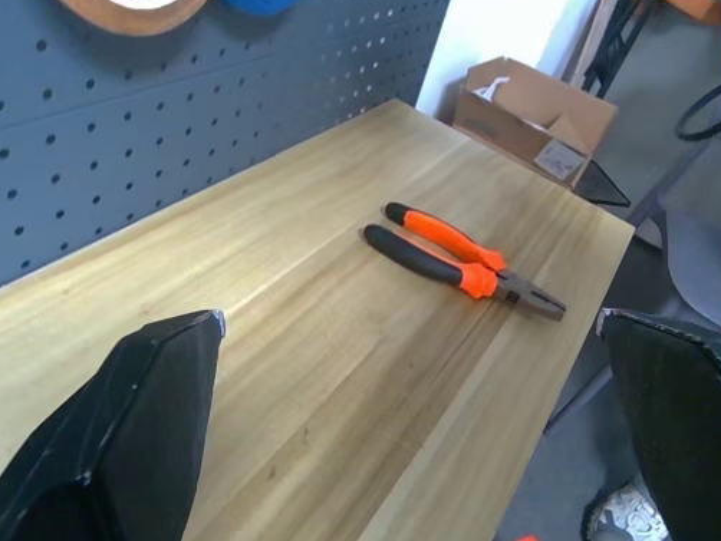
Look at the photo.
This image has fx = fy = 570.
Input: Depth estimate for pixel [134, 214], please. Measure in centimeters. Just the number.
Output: 38.2
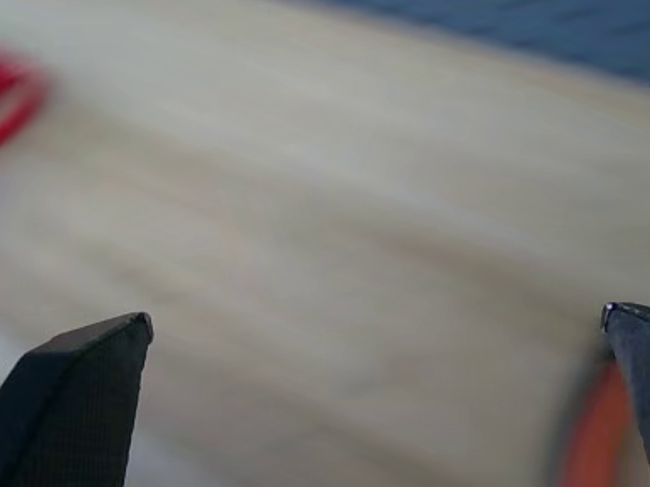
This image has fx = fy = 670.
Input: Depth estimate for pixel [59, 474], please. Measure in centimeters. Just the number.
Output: 7.0
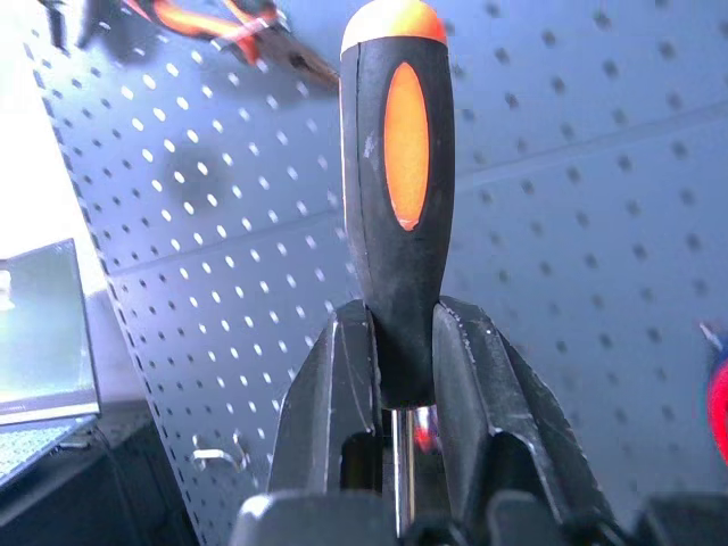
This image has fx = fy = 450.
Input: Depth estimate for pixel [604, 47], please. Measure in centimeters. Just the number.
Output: 23.2
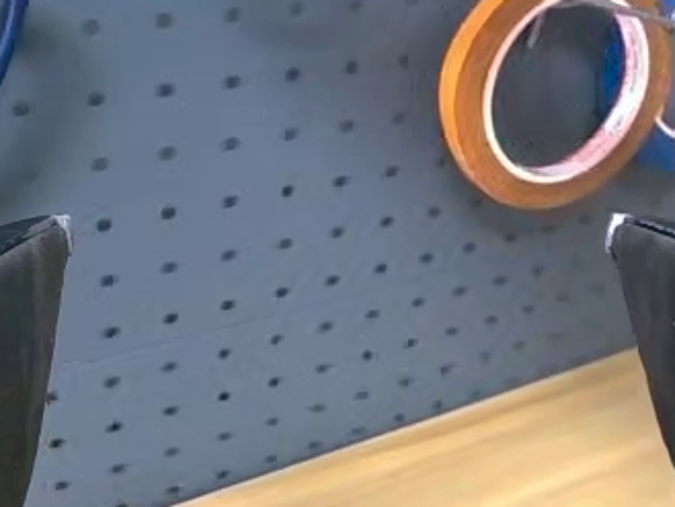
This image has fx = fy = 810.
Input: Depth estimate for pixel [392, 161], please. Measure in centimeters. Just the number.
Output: 35.5
